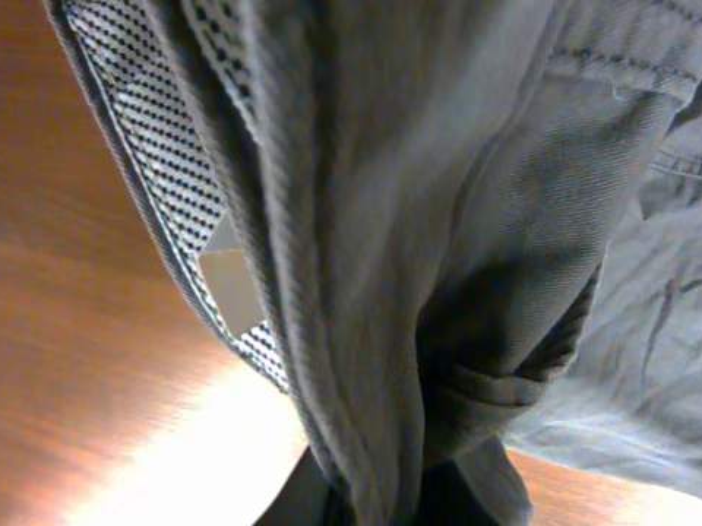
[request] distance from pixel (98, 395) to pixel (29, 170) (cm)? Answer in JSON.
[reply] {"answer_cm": 23.5}
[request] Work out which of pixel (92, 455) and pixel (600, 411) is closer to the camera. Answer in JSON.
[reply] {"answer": "pixel (600, 411)"}
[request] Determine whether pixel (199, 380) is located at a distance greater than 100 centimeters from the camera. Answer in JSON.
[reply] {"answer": false}
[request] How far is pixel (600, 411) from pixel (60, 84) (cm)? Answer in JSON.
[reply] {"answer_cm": 52.8}
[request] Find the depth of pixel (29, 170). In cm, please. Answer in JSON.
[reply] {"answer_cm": 48.9}
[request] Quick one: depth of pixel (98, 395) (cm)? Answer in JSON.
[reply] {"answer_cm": 50.0}
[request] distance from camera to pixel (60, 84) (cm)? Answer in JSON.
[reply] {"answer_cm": 46.0}
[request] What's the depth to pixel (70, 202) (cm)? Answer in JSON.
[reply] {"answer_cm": 47.7}
